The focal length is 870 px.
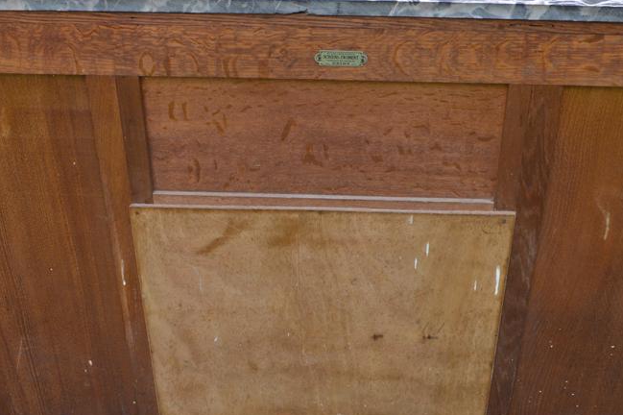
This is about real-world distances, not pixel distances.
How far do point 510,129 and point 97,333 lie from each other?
3.55 feet

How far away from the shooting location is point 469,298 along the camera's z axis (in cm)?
197

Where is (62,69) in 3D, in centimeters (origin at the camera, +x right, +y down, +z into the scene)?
(-48, -27, 170)

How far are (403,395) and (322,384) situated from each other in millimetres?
205

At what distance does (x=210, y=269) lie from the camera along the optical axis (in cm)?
195

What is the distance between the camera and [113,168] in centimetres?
182

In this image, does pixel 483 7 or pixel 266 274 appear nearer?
pixel 483 7

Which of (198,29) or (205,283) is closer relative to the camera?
(198,29)

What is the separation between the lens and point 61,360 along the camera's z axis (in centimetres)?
214

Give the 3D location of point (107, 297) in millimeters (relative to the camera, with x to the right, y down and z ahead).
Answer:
(-478, 210, 2024)

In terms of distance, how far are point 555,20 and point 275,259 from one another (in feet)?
2.53

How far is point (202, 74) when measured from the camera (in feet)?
5.55

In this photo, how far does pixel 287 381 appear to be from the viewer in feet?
6.98

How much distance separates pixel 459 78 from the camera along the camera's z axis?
1.67 metres

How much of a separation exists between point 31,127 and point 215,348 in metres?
0.67

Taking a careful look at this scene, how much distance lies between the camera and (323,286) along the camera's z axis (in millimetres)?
1965

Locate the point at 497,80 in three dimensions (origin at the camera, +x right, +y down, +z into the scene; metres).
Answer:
(0.36, -0.24, 1.68)

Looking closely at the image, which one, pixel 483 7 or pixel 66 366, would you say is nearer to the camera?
pixel 483 7

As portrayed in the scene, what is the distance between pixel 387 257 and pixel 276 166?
328 millimetres

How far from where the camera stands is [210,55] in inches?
65.7

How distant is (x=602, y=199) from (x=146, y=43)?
0.99 m
